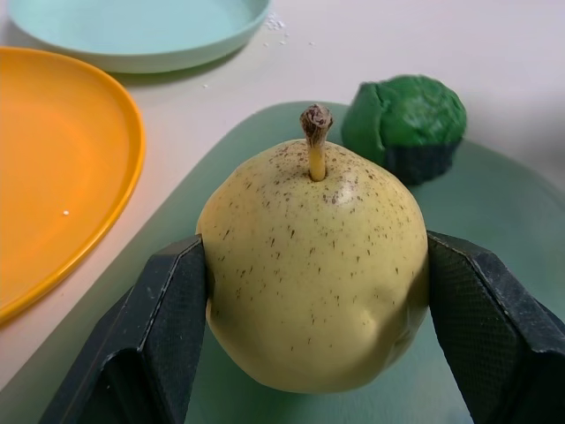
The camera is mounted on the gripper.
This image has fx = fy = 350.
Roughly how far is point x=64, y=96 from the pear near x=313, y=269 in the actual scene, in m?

0.220

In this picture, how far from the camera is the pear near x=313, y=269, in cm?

7.7

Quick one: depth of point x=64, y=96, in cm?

21.8

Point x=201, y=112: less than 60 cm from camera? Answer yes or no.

Yes

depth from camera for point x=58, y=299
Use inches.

5.7

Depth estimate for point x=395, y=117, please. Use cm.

15.4

